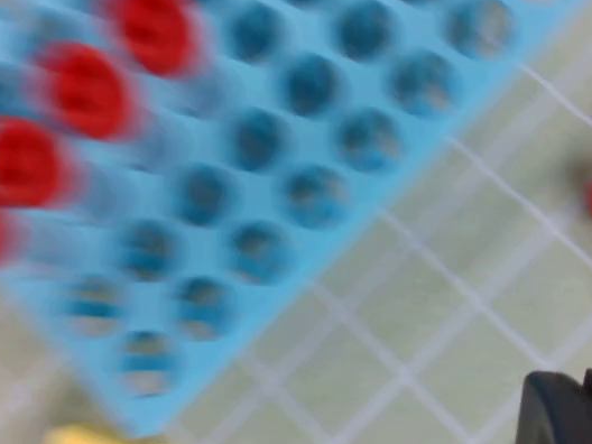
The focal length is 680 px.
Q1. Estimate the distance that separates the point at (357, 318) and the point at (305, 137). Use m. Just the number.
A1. 0.093

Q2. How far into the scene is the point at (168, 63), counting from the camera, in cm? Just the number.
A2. 26.9

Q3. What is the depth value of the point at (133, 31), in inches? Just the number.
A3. 10.7

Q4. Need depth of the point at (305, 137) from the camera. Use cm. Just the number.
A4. 29.2

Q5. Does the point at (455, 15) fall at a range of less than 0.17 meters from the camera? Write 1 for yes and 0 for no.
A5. 0

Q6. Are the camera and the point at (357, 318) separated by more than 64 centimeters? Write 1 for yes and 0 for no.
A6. 0

